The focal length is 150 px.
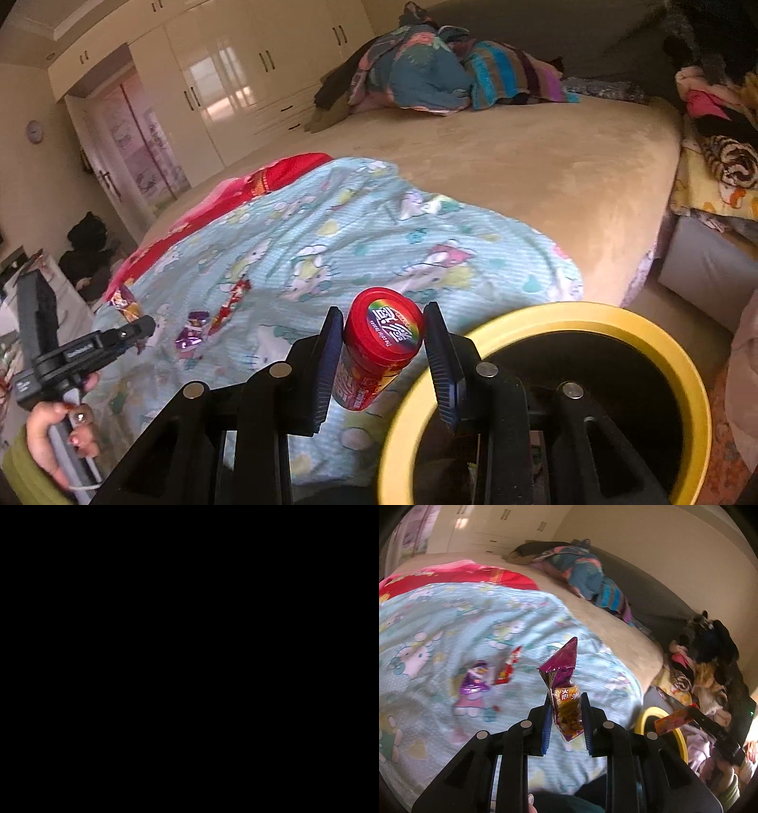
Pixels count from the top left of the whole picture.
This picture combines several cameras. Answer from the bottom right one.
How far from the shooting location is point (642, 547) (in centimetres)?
136.7

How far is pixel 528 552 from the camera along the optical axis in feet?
3.83

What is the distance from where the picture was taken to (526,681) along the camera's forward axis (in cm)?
26.4

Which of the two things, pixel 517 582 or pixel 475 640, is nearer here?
pixel 475 640

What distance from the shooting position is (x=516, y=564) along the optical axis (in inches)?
46.97

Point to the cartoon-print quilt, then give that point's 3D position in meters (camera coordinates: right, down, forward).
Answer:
[450,619], at (-0.287, -0.103, 0.259)

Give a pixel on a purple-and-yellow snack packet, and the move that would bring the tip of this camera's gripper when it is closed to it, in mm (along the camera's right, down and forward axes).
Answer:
(566, 694), offset (-1, -10, -24)

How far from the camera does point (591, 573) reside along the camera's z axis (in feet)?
3.15

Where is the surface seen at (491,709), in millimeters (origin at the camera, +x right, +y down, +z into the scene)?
(-116, 74, 190)

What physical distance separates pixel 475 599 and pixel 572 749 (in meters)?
0.48

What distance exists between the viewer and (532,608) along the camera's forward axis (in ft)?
1.62

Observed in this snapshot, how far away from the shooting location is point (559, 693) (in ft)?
0.34

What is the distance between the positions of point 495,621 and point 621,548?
7.240 feet

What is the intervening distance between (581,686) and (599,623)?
22.32 inches

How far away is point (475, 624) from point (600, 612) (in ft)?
2.93

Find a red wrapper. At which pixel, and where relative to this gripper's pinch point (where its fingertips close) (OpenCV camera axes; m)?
(508, 668), offset (-0.110, -0.020, 0.127)

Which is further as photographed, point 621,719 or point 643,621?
point 643,621

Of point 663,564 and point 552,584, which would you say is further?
point 663,564

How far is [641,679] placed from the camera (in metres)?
0.56

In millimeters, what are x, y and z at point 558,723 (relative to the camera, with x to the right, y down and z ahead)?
(-7, 49, 106)

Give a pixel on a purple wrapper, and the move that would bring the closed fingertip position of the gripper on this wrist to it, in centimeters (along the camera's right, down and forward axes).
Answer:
(474,682), offset (-15.5, 0.0, 7.4)
